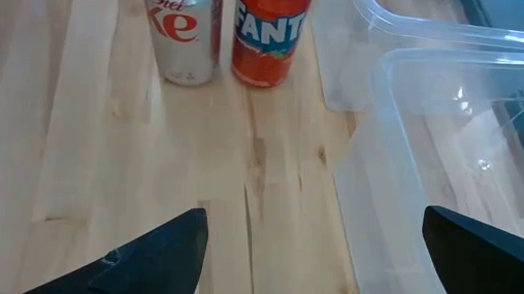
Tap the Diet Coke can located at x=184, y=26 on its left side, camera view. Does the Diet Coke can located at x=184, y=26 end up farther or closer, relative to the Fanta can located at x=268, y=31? Closer.
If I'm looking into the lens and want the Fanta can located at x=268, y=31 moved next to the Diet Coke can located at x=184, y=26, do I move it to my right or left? Right.
